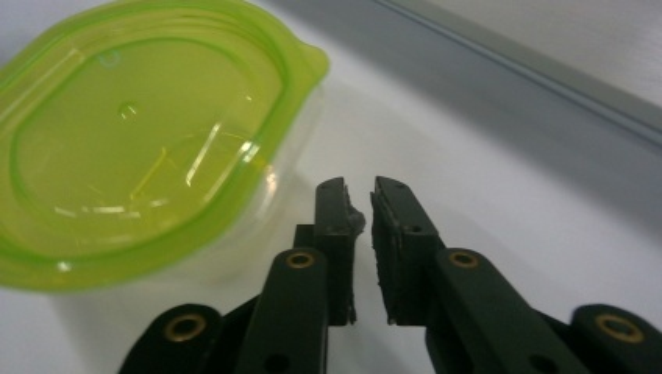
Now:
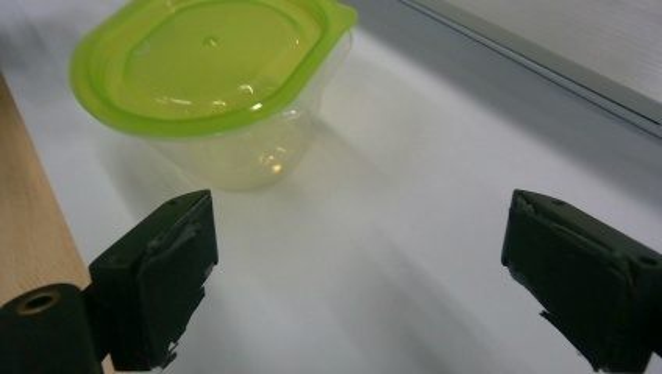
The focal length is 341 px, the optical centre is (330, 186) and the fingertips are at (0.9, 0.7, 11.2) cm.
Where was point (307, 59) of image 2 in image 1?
[265, 127]
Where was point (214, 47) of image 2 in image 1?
[135, 117]
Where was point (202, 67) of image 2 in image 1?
[124, 148]
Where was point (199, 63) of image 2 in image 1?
[120, 141]
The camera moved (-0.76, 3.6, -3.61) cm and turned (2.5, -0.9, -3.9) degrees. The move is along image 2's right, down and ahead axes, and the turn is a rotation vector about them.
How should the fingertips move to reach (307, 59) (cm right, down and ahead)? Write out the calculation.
In image 1: (265, 127)
Lens distortion: small
Corrected for the turn = (265, 127) rotated by (-2.5, 0.9, 3.9) degrees = (275, 138)
Parallax in y = 138 - 59 = 79 px
Pixels from centre = 138 - 186 = -48 px
Depth = (focal length * move down - pixels from centre * move ahead) / parallax = (341 * 3.6 - (-48) * (-3.61)) / 79 = (1227.6 - 173.28) / 79 = 1054.32 / 79 = 13.3 cm
Right of the camera = (x - centre x) * depth / focal length = (307 - 330) * 13.3 / 341 = -0.9 cm
Down from the camera = (y - centre y) * depth / focal length = (59 - 186) * 13.3 / 341 = -5.0 cm
From the fingertips = (right, down, depth) - fingertips = (-0.9, -5.0, 13.3) - (0.9, 0.7, 11.2) = (-1.8, -5.7, 2.1) cm
Between the fingers? no
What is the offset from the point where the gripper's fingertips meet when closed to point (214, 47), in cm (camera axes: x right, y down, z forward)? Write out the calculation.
In image 1: (135, 117)
Lens distortion: small
Corrected for the turn = (135, 117) rotated by (-2.5, 0.9, 3.9) degrees = (148, 120)
Parallax in y = 120 - 47 = 73 px
Pixels from centre = 120 - 186 = -66 px
Depth = (focal length * move down - pixels from centre * move ahead) / parallax = (341 * 3.6 - (-66) * (-3.61)) / 73 = (1227.6 - 238.26) / 73 = 989.34 / 73 = 13.6 cm
Right of the camera = (x - centre x) * depth / focal length = (214 - 330) * 13.6 / 341 = -4.6 cm
Down from the camera = (y - centre y) * depth / focal length = (47 - 186) * 13.6 / 341 = -5.5 cm
From the fingertips = (right, down, depth) - fingertips = (-4.6, -5.5, 13.6) - (0.9, 0.7, 11.2) = (-5.5, -6.2, 2.4) cm
Between the fingers? no
